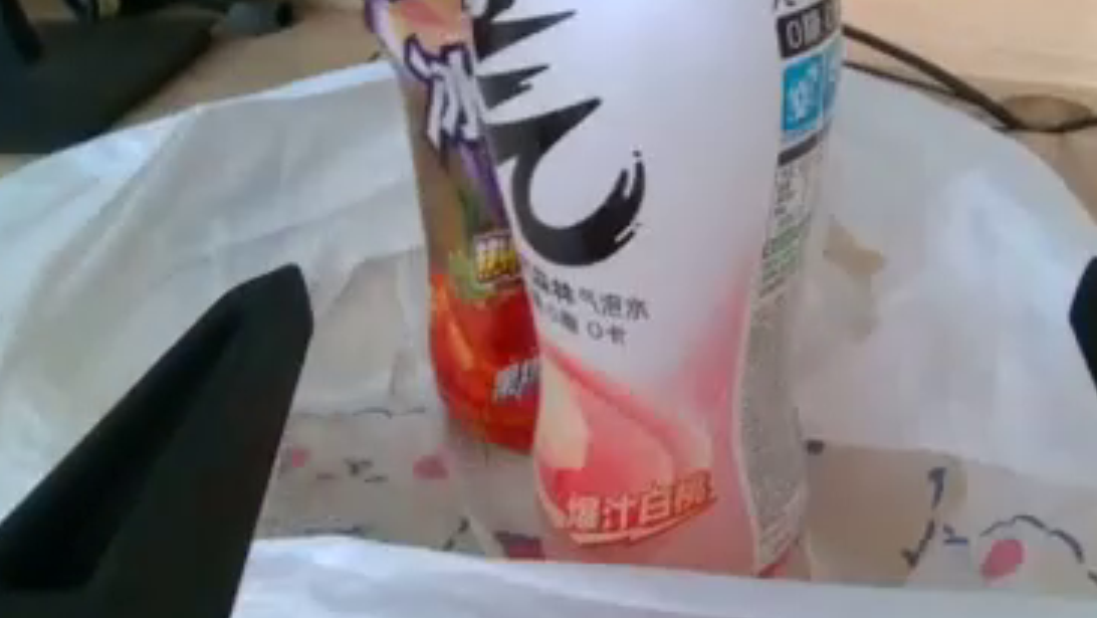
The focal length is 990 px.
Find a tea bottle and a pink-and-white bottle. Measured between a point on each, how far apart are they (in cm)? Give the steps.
Tea bottle: pixel (432, 125), depth ≈ 24.4 cm
Pink-and-white bottle: pixel (661, 185), depth ≈ 15.7 cm
Difference in the image plane ≈ 6.1 cm
Depth difference = 24.4 - 15.7 = 8.7 cm
Straight-line distance = √(difference in the image plane² + depth difference²) = √(6.1² + 8.7²) = 10.6 cm
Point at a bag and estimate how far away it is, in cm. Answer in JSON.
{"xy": [31, 396], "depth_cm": 27.2}
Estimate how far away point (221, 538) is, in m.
0.093
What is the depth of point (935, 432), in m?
0.231
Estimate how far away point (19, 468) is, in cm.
24.9
